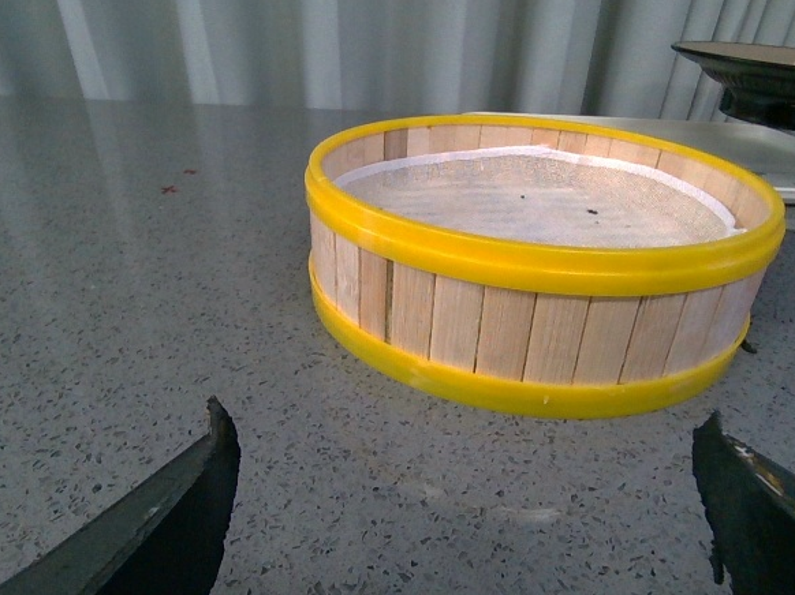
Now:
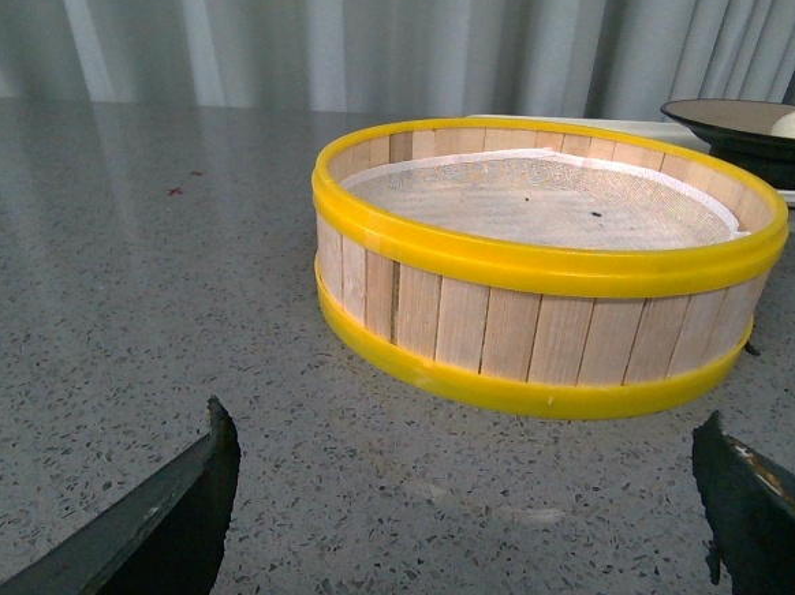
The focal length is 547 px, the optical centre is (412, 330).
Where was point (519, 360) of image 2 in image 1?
[514, 359]
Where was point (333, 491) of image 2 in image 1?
[326, 493]
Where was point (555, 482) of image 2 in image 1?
[550, 482]
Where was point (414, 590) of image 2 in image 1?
[408, 593]
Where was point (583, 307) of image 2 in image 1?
[579, 306]
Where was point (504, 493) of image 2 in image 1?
[499, 493]
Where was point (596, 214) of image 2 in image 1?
[592, 212]
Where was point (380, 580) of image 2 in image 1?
[373, 583]
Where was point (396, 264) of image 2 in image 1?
[390, 262]
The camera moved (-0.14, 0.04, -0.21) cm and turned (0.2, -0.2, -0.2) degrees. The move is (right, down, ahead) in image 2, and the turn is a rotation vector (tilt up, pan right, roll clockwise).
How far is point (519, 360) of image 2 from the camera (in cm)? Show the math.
In image 1: (514, 359)
Lens distortion: small
With the camera's turn undone = (514, 359) rotated by (-0.2, 0.2, 0.2) degrees = (516, 361)
Parallax in x = 516 − 519 = -3 px, too small to triangulate
Depth ≈ 19.4 cm
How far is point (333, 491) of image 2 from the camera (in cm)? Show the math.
In image 1: (326, 493)
Lens distortion: small
With the camera's turn undone = (326, 493) rotated by (-0.2, 0.2, 0.2) degrees = (327, 495)
Parallax in x = 327 − 333 = -6 px, too small to triangulate
Depth ≈ 17.1 cm
